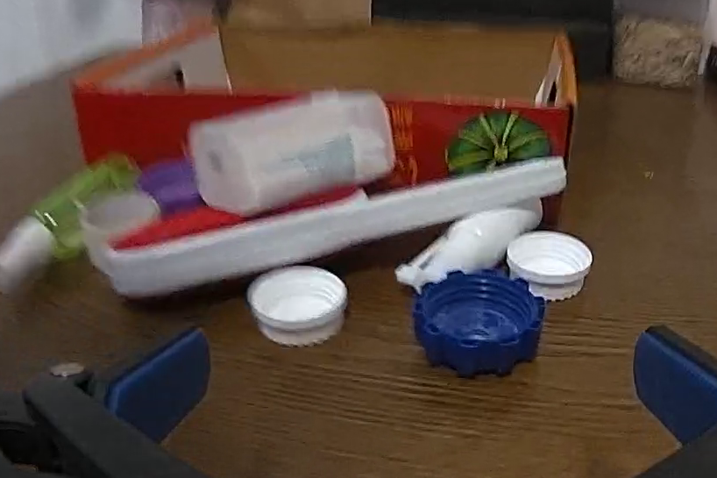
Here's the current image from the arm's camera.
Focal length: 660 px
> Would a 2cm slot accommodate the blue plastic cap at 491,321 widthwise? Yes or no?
No.
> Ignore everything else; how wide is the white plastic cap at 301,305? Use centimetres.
4.1cm.
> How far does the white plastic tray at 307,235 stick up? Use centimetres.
4.1cm.
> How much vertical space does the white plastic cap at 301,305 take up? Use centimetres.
1.7cm.
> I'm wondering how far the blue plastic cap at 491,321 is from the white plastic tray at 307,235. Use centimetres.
9.2cm.
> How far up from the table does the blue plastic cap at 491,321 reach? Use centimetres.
2.1cm.
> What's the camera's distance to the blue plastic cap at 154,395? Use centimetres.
10.0cm.
